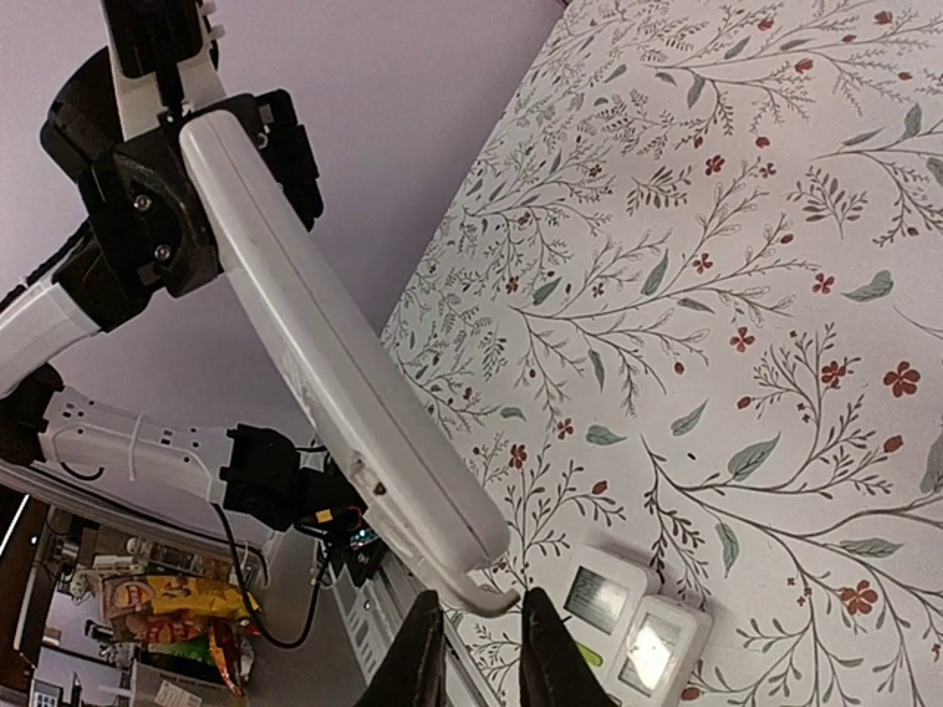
(1) Is the sign of range_to(the held remote at [598, 604]) minus range_to(the thin battery cover lip at [492, 600]) positive or negative?
[1] negative
[2] positive
Solution: 2
(2) Judging sizes from this photo as if everything were the same distance away, would you overestimate or underestimate the size of the held remote at [598, 604] relative to the thin battery cover lip at [492, 600]?
[1] overestimate
[2] underestimate
Solution: 2
